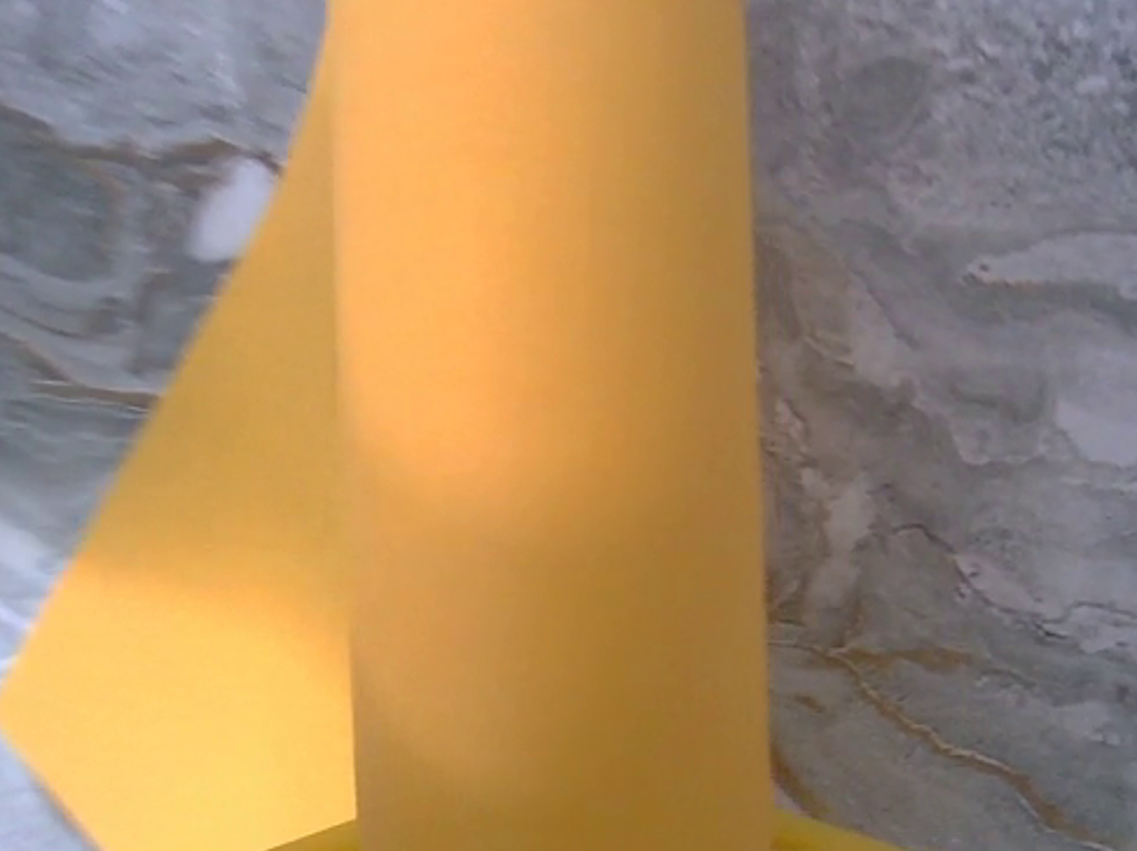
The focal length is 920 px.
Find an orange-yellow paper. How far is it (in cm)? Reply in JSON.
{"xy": [546, 220], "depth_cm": 5.3}
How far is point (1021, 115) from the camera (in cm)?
10.8
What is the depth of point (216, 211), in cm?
15.1
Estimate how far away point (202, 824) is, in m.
0.157
